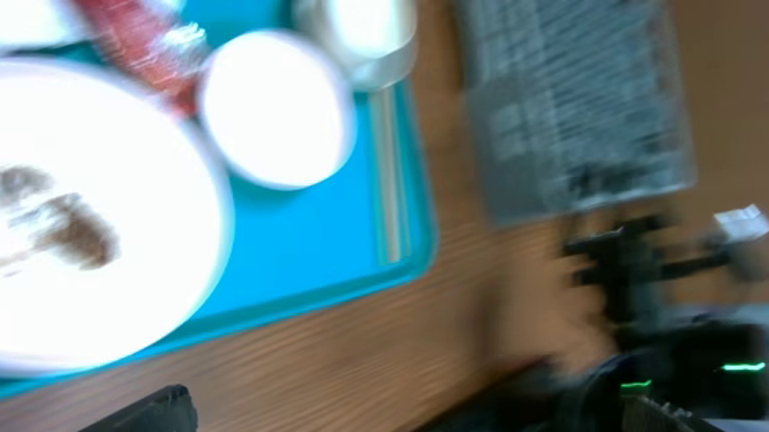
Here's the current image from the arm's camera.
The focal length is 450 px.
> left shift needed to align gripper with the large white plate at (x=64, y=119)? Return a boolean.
True
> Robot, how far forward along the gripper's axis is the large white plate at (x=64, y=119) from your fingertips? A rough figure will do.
0.22 m
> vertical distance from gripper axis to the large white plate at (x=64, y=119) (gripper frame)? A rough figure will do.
Up 0.02 m
